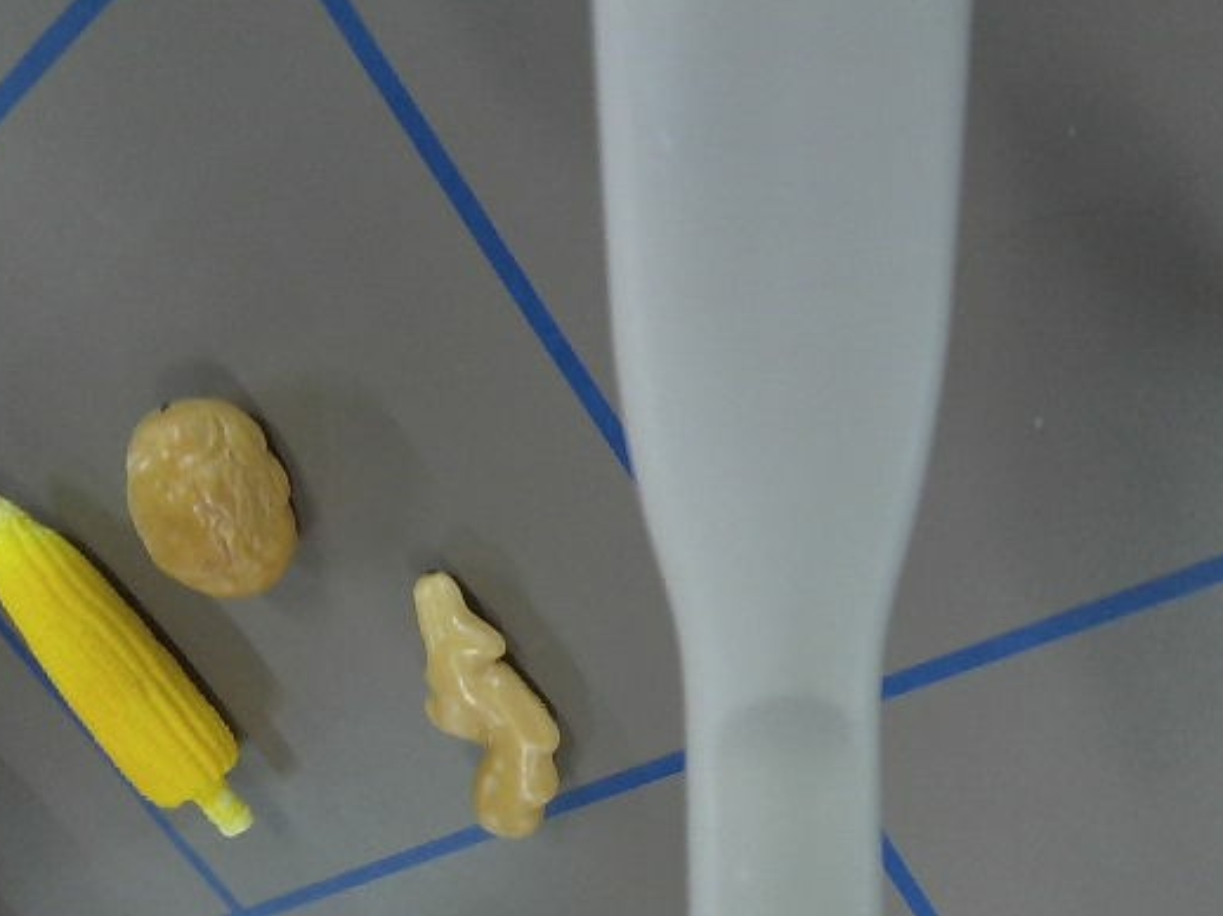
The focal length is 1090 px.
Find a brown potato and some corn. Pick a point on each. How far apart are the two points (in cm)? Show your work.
Brown potato: at (208, 492), depth ≈ 45.4 cm
Corn: at (114, 674), depth ≈ 53.4 cm
Difference in the image plane ≈ 12.0 cm
Depth difference = 53.4 - 45.4 = 8.0 cm
Total distance = sqrt(difference in the image plane^2 + depth difference^2) = sqrt(12.0^2 + 8.0^2) = 14.4 cm
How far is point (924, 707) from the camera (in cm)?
44.6
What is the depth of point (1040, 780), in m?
0.444
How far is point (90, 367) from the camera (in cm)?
50.2
